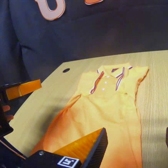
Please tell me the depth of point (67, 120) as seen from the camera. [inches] The camera is 15.6 inches from point (67, 120).
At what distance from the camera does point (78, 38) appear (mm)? About 728 millimetres.
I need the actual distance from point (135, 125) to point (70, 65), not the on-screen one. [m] I'd say 0.655 metres.
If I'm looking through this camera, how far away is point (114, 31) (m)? Its depth is about 0.599 metres.
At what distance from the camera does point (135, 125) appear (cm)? Maybe 28.2 centimetres.
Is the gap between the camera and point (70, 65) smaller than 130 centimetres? Yes
